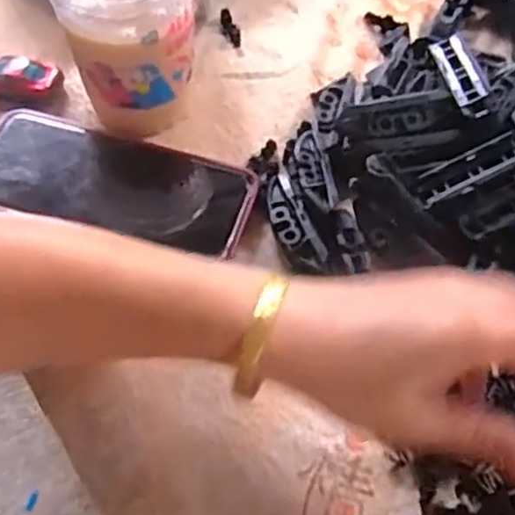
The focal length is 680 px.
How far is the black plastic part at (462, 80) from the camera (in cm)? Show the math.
Endpoints: (444, 39), (483, 116)
Actual size: about 5.2 cm
Apparent size = sqrt((483 - 444)^2 + (116 - 39)^2) = 86 px
Distance = focal length * actual size / apparent size = 680 * 5.2 / 86 = 41.1 cm
